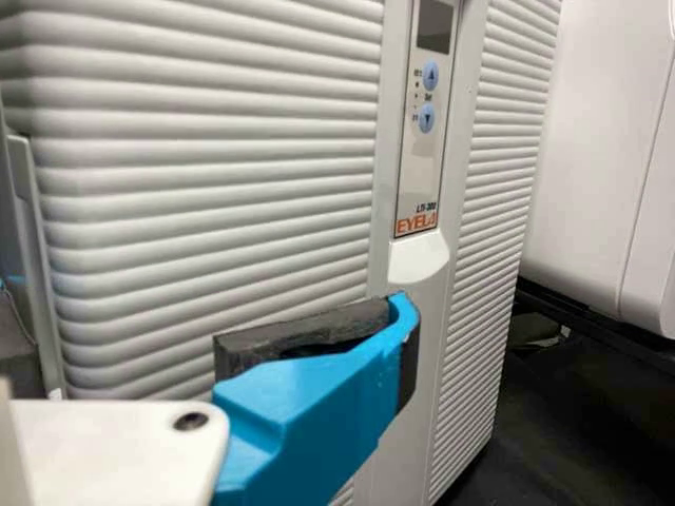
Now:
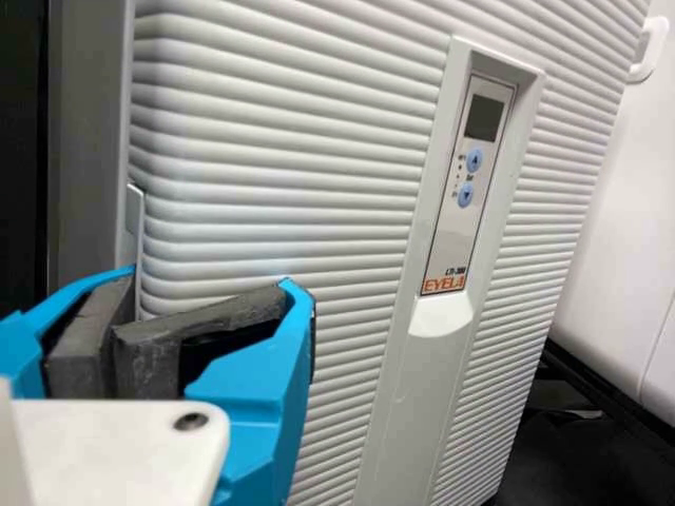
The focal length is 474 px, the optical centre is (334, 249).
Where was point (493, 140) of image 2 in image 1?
[446, 51]
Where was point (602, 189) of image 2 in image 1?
[551, 106]
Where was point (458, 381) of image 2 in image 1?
[443, 328]
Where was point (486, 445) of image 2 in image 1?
[477, 389]
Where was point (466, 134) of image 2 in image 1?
[419, 45]
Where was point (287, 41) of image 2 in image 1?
out of view
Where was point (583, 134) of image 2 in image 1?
[532, 41]
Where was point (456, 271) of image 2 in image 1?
[427, 207]
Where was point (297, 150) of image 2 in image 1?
[227, 68]
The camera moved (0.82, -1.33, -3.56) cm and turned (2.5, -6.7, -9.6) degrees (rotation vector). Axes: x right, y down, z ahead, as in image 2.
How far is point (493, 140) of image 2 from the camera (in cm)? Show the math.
Same point in image 1: (446, 51)
Lens distortion: small
With the camera's turn undone = (446, 51) rotated by (-2.5, 6.7, 9.6) degrees = (535, 94)
Disparity in y = 94 - 140 = -46 px
Pixels from centre = 94 - 249 = -155 px
Depth = (focal length * move down - pixels from centre * move ahead) / disparity = (474 * (-1.33) - (-155) * (-3.56)) / (-46) = (-630.42 - 551.8) / (-46) = -1182.22 / (-46) = 25.7 cm
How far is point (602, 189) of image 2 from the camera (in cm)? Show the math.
Same point in image 1: (551, 106)
Lens distortion: small
With the camera's turn undone = (551, 106) rotated by (-2.5, 6.7, 9.6) degrees = (640, 164)
Disparity in x = 640 - 602 = 38 px
Pixels from centre = 640 - 334 = 306 px
Depth = (focal length * move right - pixels from centre * move ahead) / disparity = (474 * 0.82 - 306 * (-3.56)) / 38 = (388.68 - (-1089.36)) / 38 = 1478.04 / 38 = 38.9 cm
